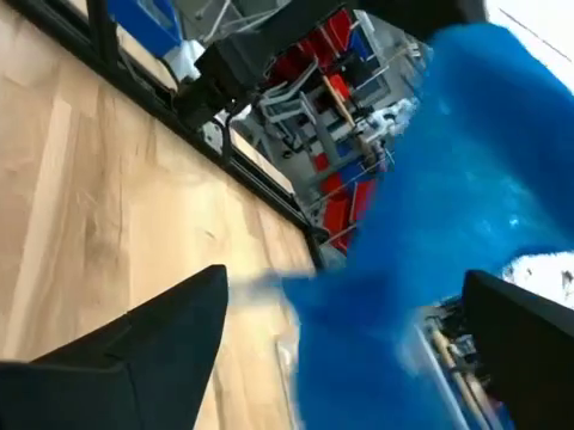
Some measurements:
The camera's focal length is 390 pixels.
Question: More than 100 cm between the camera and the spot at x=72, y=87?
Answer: no

